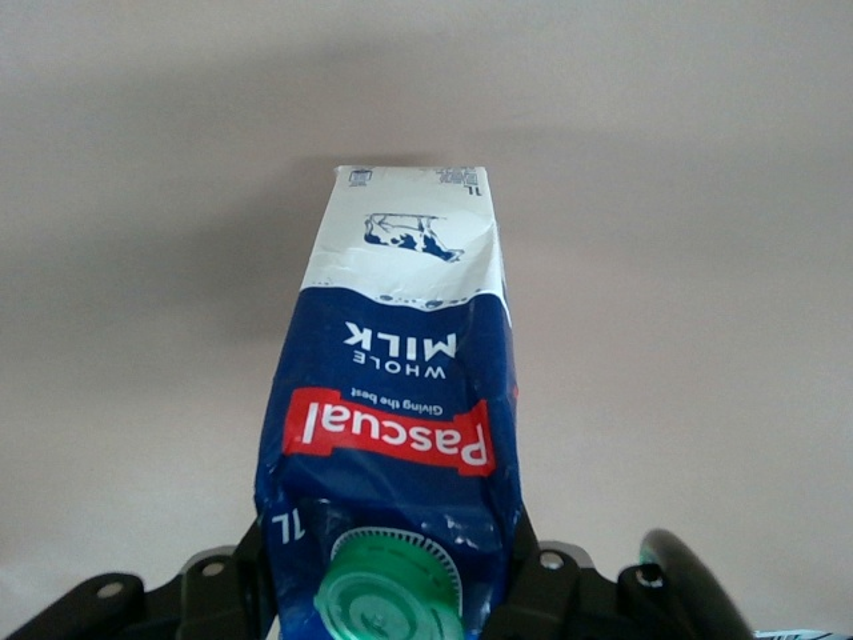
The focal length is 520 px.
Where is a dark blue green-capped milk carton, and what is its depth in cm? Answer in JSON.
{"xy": [389, 492], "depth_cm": 11.6}
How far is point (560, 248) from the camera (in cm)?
38.9
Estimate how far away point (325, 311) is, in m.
0.16
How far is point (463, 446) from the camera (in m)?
0.13
